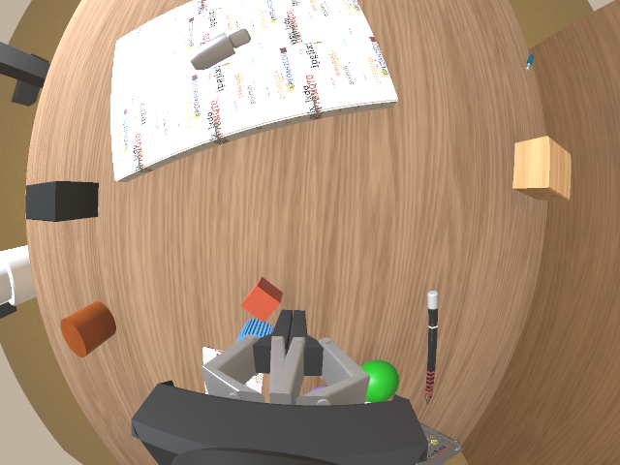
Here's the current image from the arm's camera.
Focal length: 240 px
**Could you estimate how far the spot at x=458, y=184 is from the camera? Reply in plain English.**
Estimated at 16.0 centimetres.

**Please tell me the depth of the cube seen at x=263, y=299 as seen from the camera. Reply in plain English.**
It's 14.9 centimetres away.

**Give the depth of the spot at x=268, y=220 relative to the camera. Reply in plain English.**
It's roughly 16.2 centimetres from the lens.

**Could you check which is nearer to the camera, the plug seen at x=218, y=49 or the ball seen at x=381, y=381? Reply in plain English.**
It looks like the plug is nearer.

